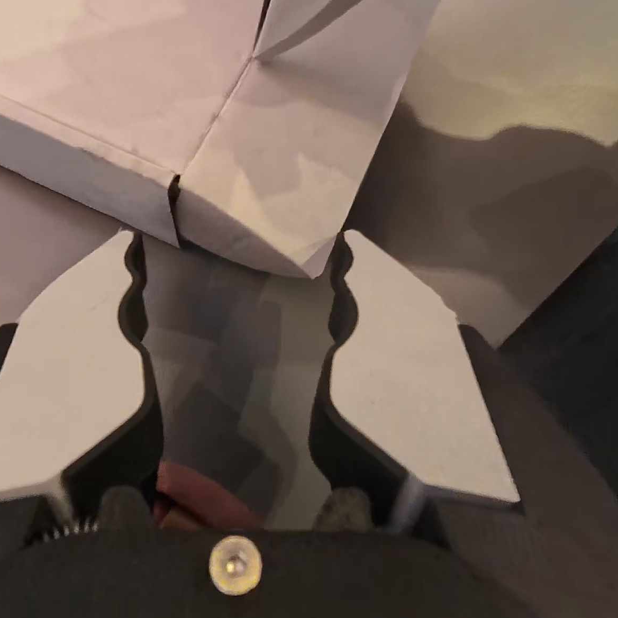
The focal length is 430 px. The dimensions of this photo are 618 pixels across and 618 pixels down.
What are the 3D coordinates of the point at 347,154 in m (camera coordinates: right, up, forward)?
(0.010, 0.050, 0.137)

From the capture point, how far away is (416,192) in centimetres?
19.2

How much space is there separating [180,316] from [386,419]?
10.4 cm

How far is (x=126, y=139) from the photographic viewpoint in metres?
0.111

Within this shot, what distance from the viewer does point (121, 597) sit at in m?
0.047

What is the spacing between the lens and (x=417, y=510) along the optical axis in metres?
0.067

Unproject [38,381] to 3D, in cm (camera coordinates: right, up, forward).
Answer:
(-4.9, -1.3, 7.1)

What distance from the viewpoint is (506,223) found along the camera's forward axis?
0.198 m

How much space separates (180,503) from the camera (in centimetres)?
10.6

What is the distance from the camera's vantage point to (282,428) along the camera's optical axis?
15.8cm

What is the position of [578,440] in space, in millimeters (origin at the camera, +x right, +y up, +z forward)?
(86, -42, 165)

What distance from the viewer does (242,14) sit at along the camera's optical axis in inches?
5.09

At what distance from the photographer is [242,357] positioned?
0.524 feet
